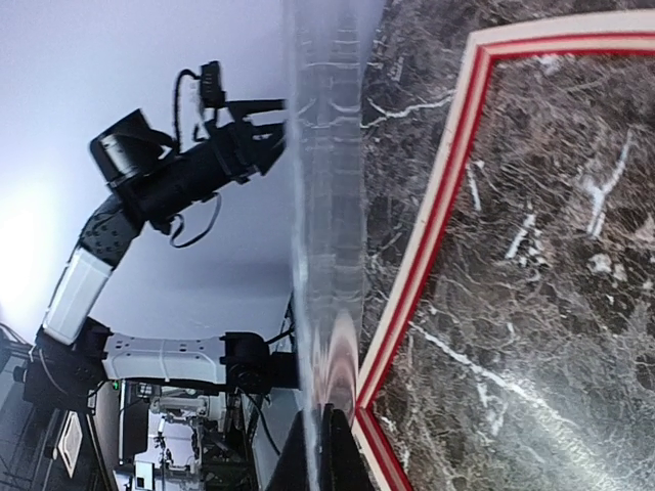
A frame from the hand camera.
The actual distance between the surface at <376, 470> and the surface at <584, 438> is close to 23.2cm.
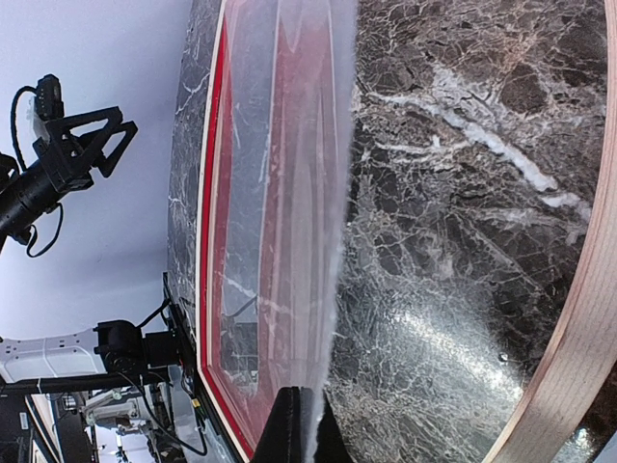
The actual distance between the surface at <344, 406> and the surface at <253, 197> is close to 16.5cm.
